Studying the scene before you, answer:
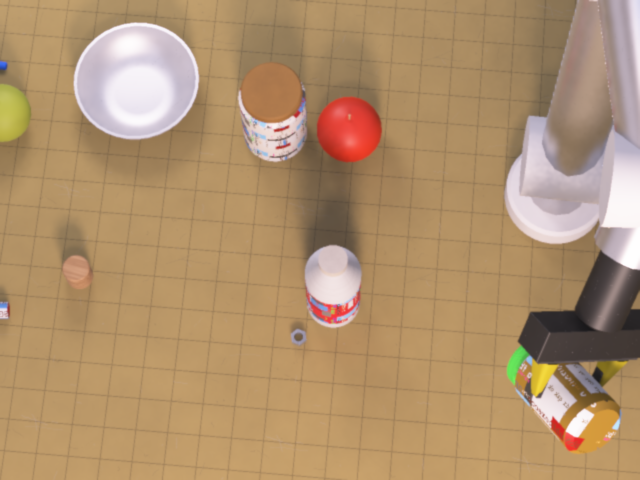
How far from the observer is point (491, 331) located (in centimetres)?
188.8

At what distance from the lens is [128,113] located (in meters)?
1.96

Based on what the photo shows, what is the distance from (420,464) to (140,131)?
49.2cm

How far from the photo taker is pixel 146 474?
72.66 inches

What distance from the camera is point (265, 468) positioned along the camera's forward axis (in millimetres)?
1846

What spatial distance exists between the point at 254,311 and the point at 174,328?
90 millimetres

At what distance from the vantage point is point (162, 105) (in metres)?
1.97

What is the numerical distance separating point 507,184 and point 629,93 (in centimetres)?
45.5

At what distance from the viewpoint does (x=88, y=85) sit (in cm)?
196.2

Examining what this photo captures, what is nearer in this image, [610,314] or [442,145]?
[610,314]

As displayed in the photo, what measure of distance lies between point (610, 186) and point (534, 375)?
206 millimetres

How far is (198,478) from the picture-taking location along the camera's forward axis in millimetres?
1844

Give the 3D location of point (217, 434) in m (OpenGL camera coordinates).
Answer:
(-0.111, -0.211, -1.858)

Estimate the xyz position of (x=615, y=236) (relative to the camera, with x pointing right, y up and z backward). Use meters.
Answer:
(0.259, 0.003, -1.496)

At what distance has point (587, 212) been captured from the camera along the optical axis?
1891 millimetres

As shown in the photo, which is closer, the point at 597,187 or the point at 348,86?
the point at 597,187
